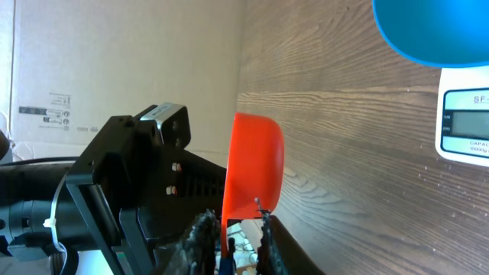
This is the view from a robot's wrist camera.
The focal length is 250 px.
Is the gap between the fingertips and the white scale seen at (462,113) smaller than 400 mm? yes
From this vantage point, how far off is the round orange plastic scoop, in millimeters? 111 mm
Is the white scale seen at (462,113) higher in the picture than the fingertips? yes
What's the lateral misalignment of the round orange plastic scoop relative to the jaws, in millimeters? right 2 mm
